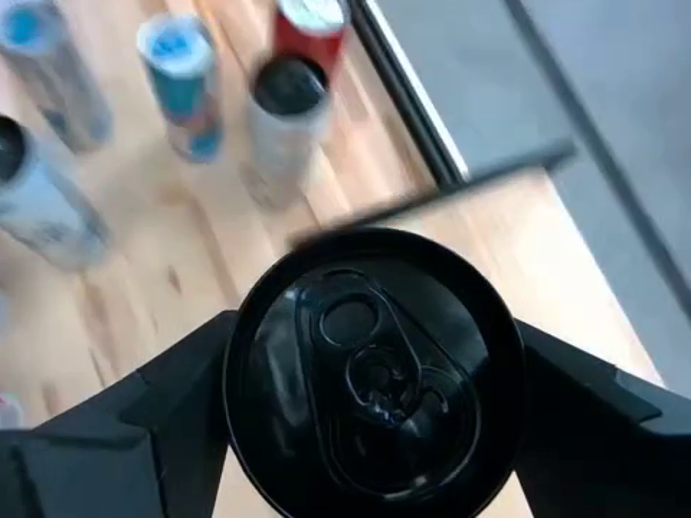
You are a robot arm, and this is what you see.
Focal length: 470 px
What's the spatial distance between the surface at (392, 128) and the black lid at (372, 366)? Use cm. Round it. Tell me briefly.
I'd say 44 centimetres.
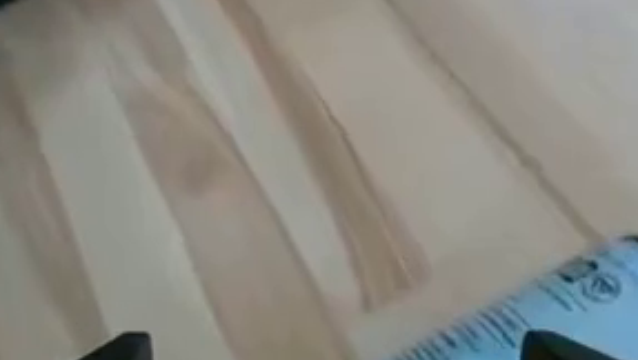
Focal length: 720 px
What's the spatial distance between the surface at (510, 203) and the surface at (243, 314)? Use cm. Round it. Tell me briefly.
I'd say 12 centimetres.
